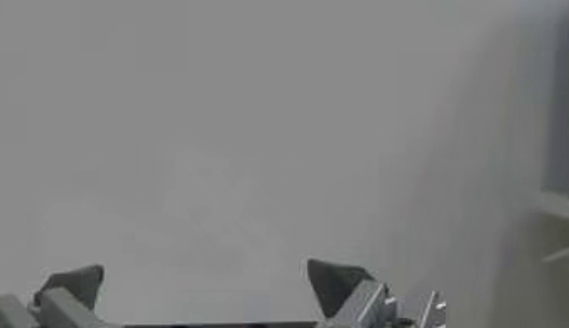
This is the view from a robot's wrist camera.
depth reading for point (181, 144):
64.9 cm
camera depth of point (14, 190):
63.2 cm
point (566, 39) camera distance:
68.1 cm
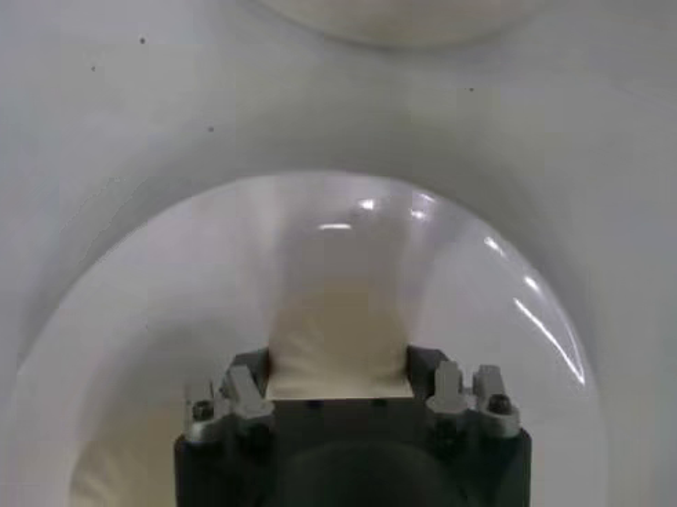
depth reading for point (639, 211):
29.5 cm
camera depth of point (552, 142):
28.8 cm
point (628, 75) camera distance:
29.7 cm
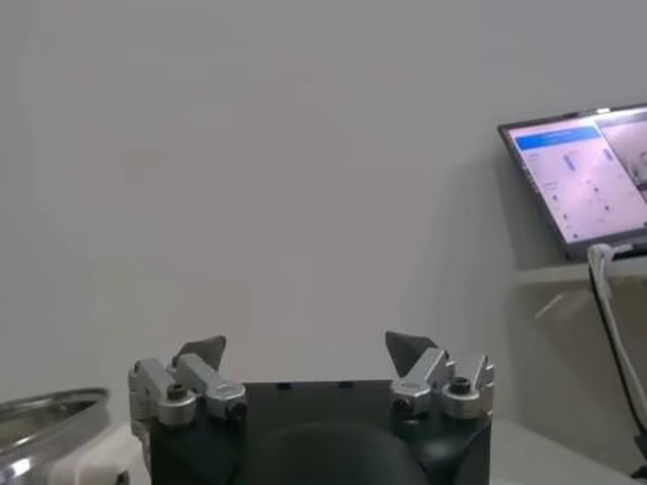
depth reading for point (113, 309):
63.7 cm
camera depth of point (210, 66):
69.1 cm
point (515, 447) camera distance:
57.4 cm
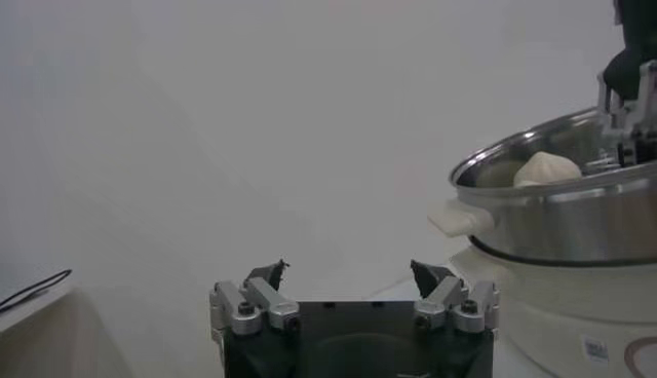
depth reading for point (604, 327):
27.3 cm
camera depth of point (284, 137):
63.7 cm
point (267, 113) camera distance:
62.8 cm
